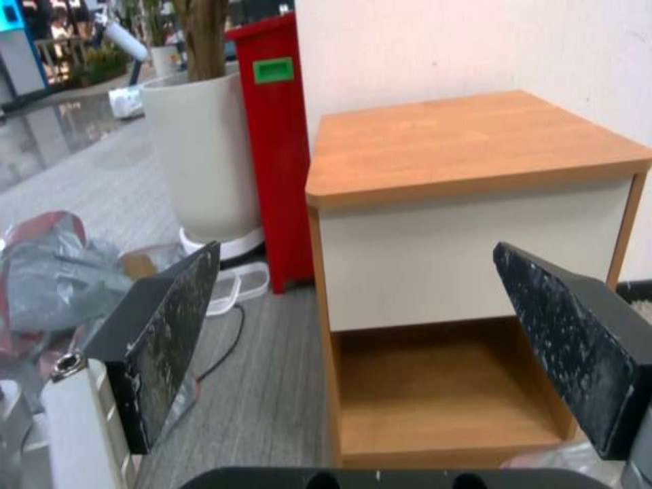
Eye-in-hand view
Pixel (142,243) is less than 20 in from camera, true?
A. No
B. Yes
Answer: A.
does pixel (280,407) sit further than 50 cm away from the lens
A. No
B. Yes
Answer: B.
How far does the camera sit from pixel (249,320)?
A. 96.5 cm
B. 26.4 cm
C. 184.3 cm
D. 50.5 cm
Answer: A.
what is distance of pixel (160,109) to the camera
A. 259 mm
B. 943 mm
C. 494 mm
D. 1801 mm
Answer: B.
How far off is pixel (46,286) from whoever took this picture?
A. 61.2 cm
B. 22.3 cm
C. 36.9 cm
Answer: A.
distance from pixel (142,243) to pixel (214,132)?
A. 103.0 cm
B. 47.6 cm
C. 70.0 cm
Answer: C.
